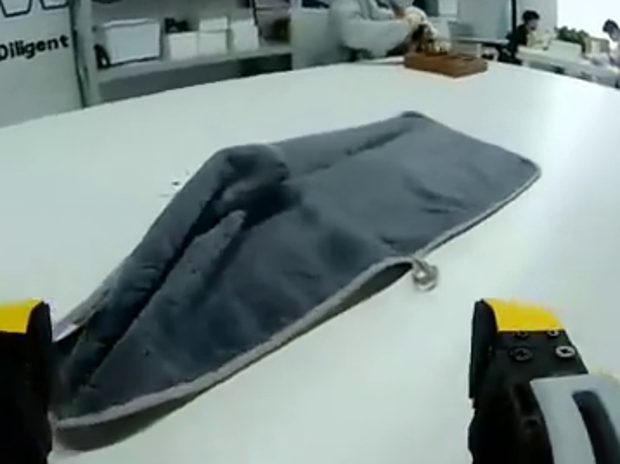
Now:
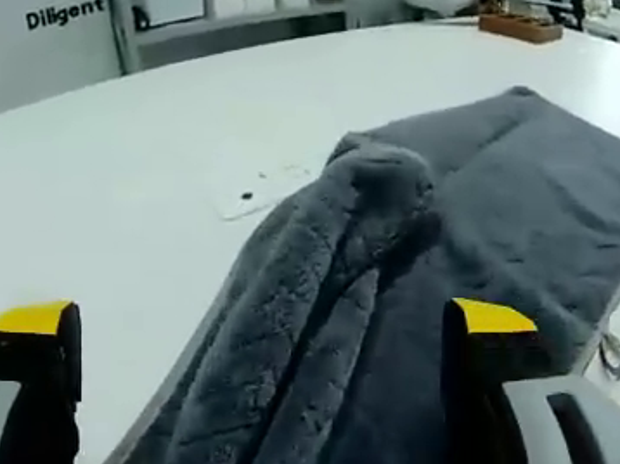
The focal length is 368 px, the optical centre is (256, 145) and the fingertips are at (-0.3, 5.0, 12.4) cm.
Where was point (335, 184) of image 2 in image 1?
[218, 161]
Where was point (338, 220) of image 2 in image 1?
[215, 183]
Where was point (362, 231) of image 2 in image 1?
[232, 188]
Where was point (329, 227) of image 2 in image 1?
[208, 187]
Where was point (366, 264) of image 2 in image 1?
[233, 207]
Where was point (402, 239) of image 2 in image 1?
[263, 195]
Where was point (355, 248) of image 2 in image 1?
[226, 198]
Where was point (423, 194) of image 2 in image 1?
[277, 170]
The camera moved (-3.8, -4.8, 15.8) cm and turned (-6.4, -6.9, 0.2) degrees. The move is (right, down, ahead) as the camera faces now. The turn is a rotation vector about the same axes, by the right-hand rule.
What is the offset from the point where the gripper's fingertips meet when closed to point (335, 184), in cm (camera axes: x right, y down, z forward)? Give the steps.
In image 1: (218, 161)
Lens distortion: small
Without the rotation = (218, 161) rotated by (6.4, 6.9, -0.2) degrees = (262, 120)
Parallax in x = 262 - 335 = -73 px
Pixels from centre = 262 - 256 = 6 px
Depth = (focal length × move right - pixels from centre × move ahead) / parallax = (368 × (-3.8) - 6 × 15.8) / (-73) = (-1398.4 - 94.8) / (-73) = -1493.2 / (-73) = 20.5 cm
Right of the camera = (x - centre x) × depth / focal length = (335 - 256) × 20.5 / 368 = 4.4 cm
Down from the camera = (y - centre y) × depth / focal length = (184 - 145) × 20.5 / 368 = 2.2 cm
Offset = (right, down, depth) - fingertips = (4.4, 2.2, 20.5) - (-0.3, 5.0, 12.4) = (4.7, -2.8, 8.1) cm
Between the fingers? no
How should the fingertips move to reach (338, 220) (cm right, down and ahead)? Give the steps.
In image 1: (215, 183)
Lens distortion: small
Without the rotation = (215, 183) rotated by (6.4, 6.9, -0.2) degrees = (260, 142)
Parallax in x = 260 - 338 = -78 px
Pixels from centre = 260 - 256 = 4 px
Depth = (focal length × move right - pixels from centre × move ahead) / parallax = (368 × (-3.8) - 4 × 15.8) / (-78) = (-1398.4 - 63.2) / (-78) = -1461.6 / (-78) = 18.7 cm
Right of the camera ≈ 4.3 cm
Down from the camera ≈ 3.9 cm
Offset = (right, down, depth) - fingertips = (4.3, 3.9, 18.7) - (-0.3, 5.0, 12.4) = (4.6, -1.1, 6.3) cm
Between the fingers? no
